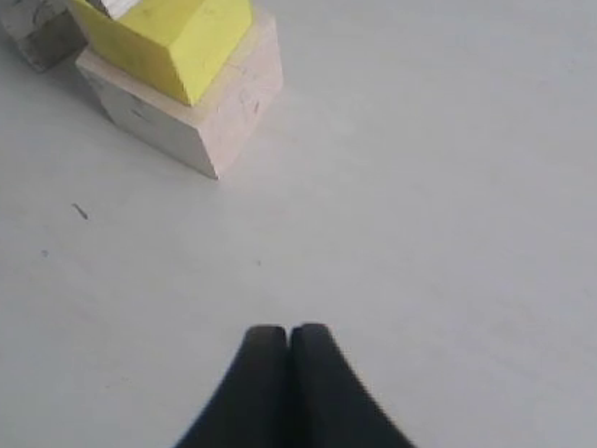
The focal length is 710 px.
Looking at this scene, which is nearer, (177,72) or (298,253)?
(177,72)

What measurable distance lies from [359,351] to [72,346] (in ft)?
0.54

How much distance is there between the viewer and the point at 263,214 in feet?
1.41

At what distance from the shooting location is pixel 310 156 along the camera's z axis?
0.44 meters

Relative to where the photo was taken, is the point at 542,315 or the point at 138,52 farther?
the point at 542,315

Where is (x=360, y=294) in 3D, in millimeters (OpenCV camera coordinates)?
(35, 40, 411)

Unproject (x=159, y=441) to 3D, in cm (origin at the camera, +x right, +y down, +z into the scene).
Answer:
(-7.5, 11.7, 39.3)

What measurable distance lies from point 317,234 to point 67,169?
0.16m

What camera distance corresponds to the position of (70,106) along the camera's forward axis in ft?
1.51

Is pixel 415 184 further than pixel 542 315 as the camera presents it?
Yes

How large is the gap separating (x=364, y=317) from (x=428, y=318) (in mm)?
35

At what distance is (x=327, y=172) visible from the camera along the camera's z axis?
434 millimetres

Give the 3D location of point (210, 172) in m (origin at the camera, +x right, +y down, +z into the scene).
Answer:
(-0.053, -0.031, 0.427)

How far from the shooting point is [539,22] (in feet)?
1.50

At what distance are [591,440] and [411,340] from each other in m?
0.10

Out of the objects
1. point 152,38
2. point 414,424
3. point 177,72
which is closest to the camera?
point 152,38

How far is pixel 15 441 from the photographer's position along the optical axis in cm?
39.8

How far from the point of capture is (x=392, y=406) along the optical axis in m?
0.39

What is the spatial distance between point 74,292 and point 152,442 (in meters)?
0.10

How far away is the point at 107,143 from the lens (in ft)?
1.48

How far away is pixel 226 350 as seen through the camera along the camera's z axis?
0.41 meters

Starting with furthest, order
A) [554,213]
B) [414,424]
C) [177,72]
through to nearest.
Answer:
[554,213] > [414,424] > [177,72]

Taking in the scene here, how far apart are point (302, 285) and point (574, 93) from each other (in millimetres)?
206
